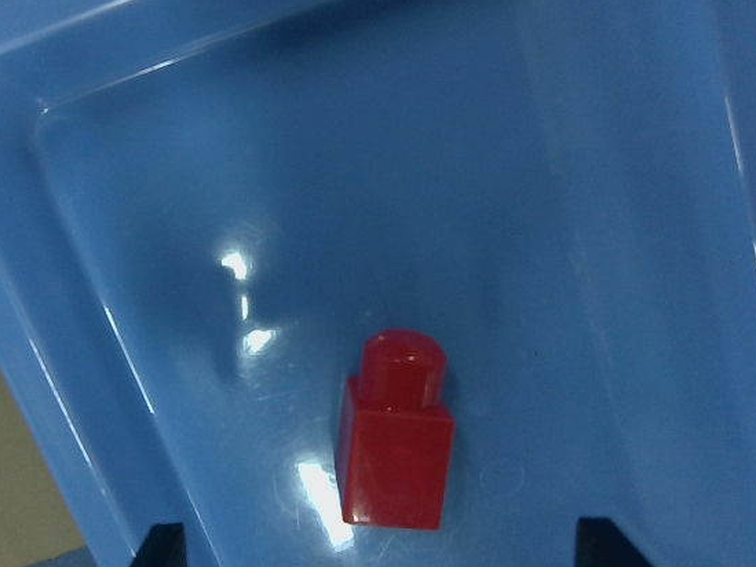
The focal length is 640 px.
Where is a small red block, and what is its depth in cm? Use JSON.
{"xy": [398, 431], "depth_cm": 18.4}
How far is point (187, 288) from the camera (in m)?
0.195
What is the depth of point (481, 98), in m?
0.188
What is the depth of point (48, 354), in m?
0.173
